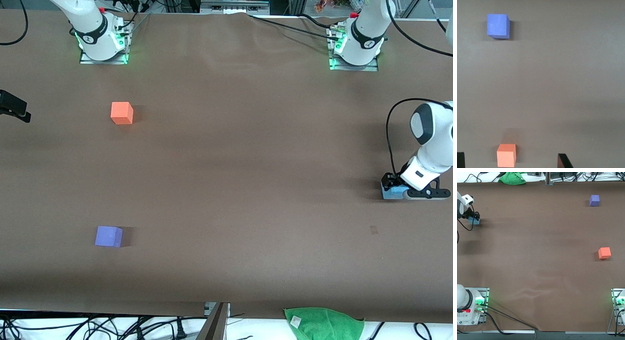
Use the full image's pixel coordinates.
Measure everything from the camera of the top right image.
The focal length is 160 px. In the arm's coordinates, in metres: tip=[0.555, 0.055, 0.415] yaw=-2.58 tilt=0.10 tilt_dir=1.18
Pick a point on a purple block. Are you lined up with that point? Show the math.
Purple block: pixel (498, 26)
Going straight down, the gripper lands at: (528, 94)
Offset right in the picture ≈ -0.088 m
Offset up in the picture ≈ 0.219 m
Picture right, in the arm's axes = (cos(yaw), sin(yaw)) = (cos(-2.58), sin(-2.58)) = (-0.846, -0.533)
Picture up, in the arm's axes = (-sin(yaw), cos(yaw)) = (0.533, -0.846)
Move = offset right × picture right + offset up × picture up = -0.088 × (-0.846, -0.533) + 0.219 × (0.533, -0.846) = (0.191, -0.138) m
Target = tip + move = (0.555, 0.055) + (0.191, -0.138) = (0.746, -0.083) m
Length of the move = √(0.191² + (-0.138)²) = 0.236 m
Lined up (within 0.02 m)? 0.236 ≥ 0.02, so no
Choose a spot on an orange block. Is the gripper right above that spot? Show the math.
Orange block: pixel (506, 155)
Going straight down, the gripper lands at: (528, 94)
Offset right in the picture ≈ -0.077 m
Offset up in the picture ≈ -0.213 m
Picture right, in the arm's axes = (cos(yaw), sin(yaw)) = (cos(-2.58), sin(-2.58)) = (-0.846, -0.533)
Picture up, in the arm's axes = (-sin(yaw), cos(yaw)) = (0.533, -0.846)
Move = offset right × picture right + offset up × picture up = -0.077 × (-0.846, -0.533) + (-0.213) × (0.533, -0.846) = (-0.048, 0.221) m
Target = tip + move = (0.555, 0.055) + (-0.048, 0.221) = (0.507, 0.276) m
Length of the move = √((-0.048)² + 0.221²) = 0.226 m
Lined up (within 0.02 m)? 0.226 ≥ 0.02, so no
